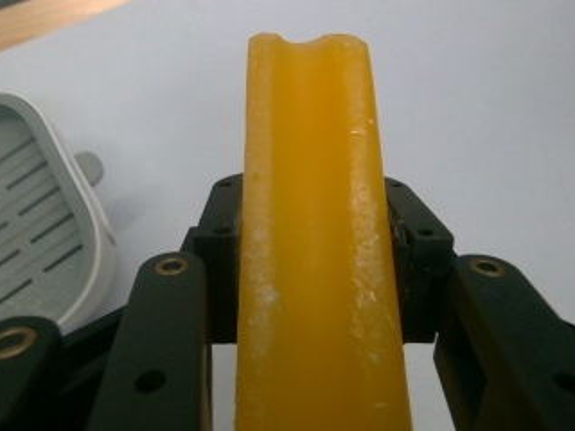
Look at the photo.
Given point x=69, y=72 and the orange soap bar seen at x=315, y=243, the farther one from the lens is point x=69, y=72.
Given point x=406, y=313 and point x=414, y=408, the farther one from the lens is point x=414, y=408.
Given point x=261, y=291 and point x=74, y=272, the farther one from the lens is point x=74, y=272.
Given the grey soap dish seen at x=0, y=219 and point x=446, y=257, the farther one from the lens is the grey soap dish seen at x=0, y=219.
